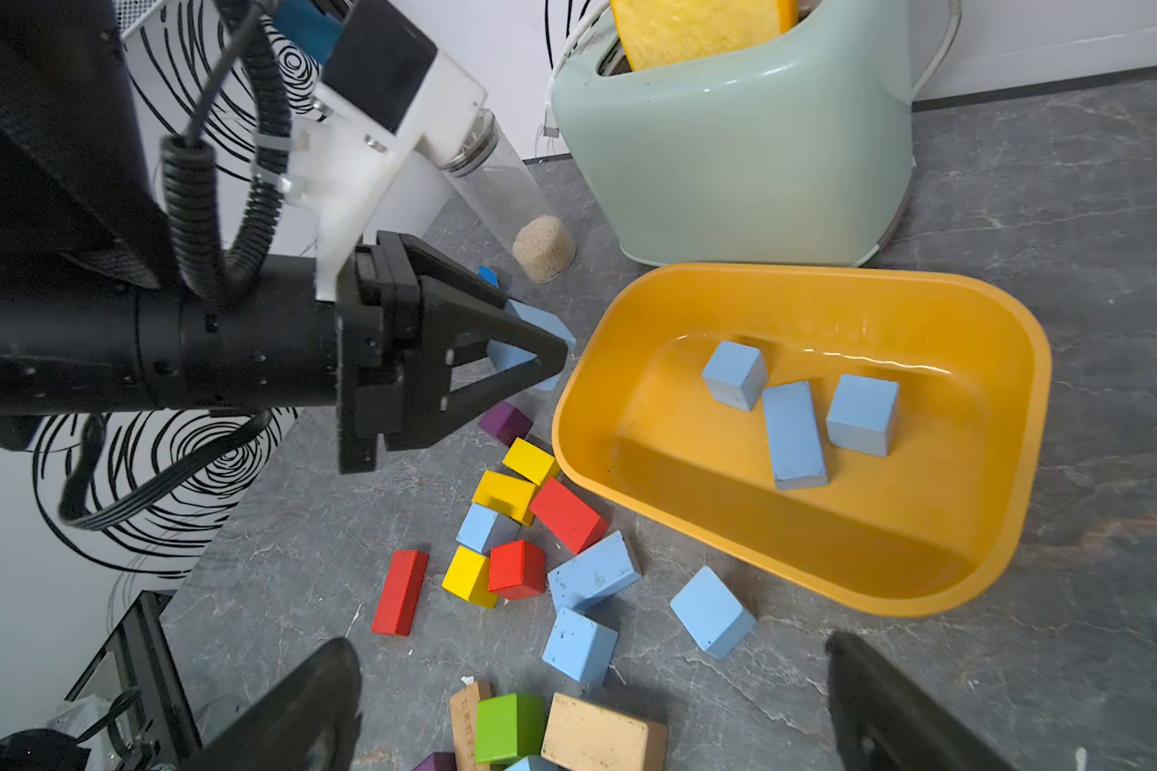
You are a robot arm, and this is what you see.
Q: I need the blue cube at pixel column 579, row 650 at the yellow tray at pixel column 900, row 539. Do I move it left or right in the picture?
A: right
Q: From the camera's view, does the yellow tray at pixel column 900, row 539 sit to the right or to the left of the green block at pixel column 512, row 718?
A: right
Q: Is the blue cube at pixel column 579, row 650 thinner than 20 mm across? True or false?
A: false
